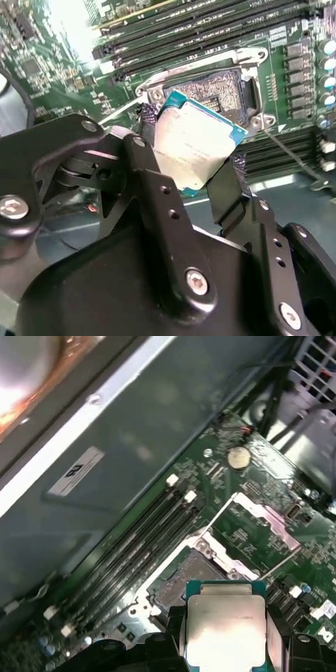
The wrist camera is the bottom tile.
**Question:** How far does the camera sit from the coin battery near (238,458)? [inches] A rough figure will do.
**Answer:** 10 inches

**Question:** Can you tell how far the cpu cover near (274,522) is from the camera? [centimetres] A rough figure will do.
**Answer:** 24 centimetres

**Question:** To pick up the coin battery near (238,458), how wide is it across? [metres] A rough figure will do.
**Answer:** 0.02 metres

